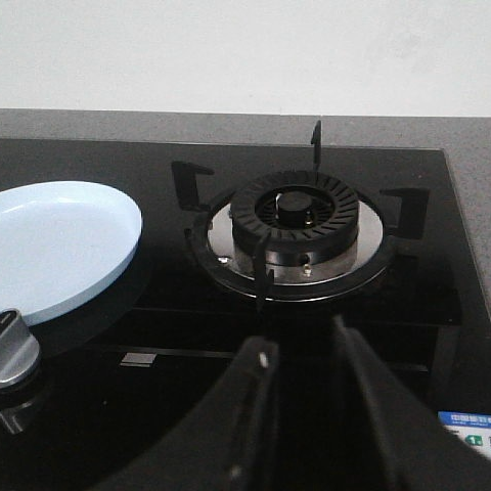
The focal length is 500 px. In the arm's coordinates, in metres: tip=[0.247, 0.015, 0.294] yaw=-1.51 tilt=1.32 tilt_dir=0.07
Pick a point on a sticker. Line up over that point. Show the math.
Sticker: pixel (481, 440)
Where the gripper would land: below the picture
Gap right in the picture ≈ 0.093 m
Gap up in the picture ≈ 0.091 m
Picture right, in the arm's axes = (cos(yaw), sin(yaw)) = (cos(-1.51), sin(-1.51)) = (0.061, -0.998)
Picture up, in the arm's axes = (-sin(yaw), cos(yaw)) = (0.998, 0.061)
Move = gap right * picture right + gap up * picture up = 0.093 * (0.061, -0.998) + 0.091 * (0.998, 0.061) = (0.096, -0.087) m
Target = tip + move = (0.247, 0.015) + (0.096, -0.087) = (0.343, -0.072) m
Distance to move = sqrt(0.096^2 + (-0.087)^2) = 0.130 m
Lined up to begin with (within 0.02 m)? 0.130 >= 0.02, so no
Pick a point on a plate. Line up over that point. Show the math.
Plate: pixel (41, 247)
Where the gripper would land: below the picture
Gap right in the picture ≈ -0.227 m
Gap up in the picture ≈ 0.272 m
Picture right, in the arm's axes = (cos(yaw), sin(yaw)) = (cos(-1.51), sin(-1.51)) = (0.061, -0.998)
Picture up, in the arm's axes = (-sin(yaw), cos(yaw)) = (0.998, 0.061)
Move = gap right * picture right + gap up * picture up = -0.227 * (0.061, -0.998) + 0.272 * (0.998, 0.061) = (0.258, 0.243) m
Target = tip + move = (0.247, 0.015) + (0.258, 0.243) = (0.505, 0.258) m
Distance to move = sqrt(0.258^2 + 0.243^2) = 0.354 m
Lined up to begin with (within 0.02 m)? 0.354 >= 0.02, so no
